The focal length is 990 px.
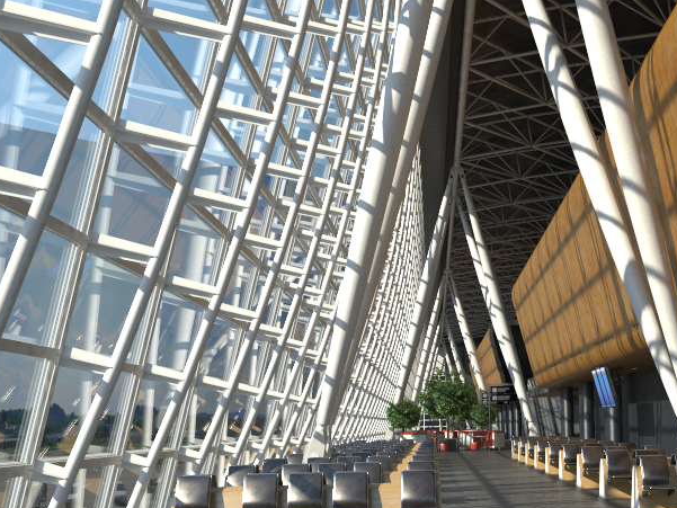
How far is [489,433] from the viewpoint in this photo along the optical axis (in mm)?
54430

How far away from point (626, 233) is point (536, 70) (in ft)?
81.2

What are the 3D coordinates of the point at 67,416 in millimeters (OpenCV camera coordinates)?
(-2781, 1670, 10314)

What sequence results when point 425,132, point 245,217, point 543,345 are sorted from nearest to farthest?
1. point 245,217
2. point 543,345
3. point 425,132

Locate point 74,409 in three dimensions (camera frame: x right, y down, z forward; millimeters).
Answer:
(-2748, 1630, 10502)

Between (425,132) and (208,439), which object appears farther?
(425,132)

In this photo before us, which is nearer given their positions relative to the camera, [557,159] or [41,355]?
[41,355]

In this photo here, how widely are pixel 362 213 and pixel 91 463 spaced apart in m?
9.15

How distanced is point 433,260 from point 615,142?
32520 mm

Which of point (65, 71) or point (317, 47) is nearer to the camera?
point (65, 71)

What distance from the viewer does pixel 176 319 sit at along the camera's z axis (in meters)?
13.6

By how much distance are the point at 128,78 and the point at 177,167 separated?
7.76 ft

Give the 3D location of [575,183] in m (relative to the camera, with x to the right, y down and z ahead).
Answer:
(6.43, -1.93, 27.10)

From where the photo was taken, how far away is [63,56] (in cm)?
878

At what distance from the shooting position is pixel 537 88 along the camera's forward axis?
158ft

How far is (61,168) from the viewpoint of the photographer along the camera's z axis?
705cm

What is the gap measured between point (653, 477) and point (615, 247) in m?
7.74

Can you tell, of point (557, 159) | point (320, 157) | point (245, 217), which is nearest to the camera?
point (245, 217)

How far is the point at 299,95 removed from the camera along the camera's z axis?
50.9 ft

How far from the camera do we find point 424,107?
74.9 ft

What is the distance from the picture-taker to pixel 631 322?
2386cm

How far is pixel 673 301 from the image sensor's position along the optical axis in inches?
734

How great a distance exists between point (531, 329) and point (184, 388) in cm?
3343
